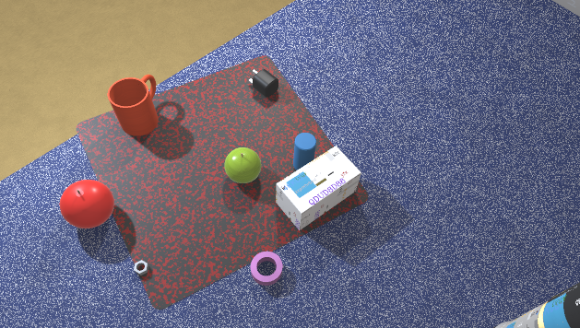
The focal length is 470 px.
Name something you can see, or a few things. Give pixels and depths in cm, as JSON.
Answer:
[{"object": "mug", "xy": [136, 114], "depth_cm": 85.6}, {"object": "plug", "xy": [265, 82], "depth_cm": 93.7}]

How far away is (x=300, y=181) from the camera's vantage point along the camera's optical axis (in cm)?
78.7

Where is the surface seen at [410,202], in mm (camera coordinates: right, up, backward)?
(222, -71, -853)

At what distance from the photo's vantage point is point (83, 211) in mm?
753

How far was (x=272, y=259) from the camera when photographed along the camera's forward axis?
0.77m

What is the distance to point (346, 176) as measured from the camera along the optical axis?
796 millimetres

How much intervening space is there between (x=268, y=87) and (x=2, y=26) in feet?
4.79

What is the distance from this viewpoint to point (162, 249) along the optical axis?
792 mm

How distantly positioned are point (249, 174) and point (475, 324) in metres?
0.45

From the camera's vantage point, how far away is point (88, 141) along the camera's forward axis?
2.942 feet

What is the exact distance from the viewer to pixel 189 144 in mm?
901

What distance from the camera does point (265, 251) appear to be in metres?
0.77

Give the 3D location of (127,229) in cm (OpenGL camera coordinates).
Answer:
(-27.0, -11.0, -80.8)

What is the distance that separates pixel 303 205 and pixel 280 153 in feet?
0.54
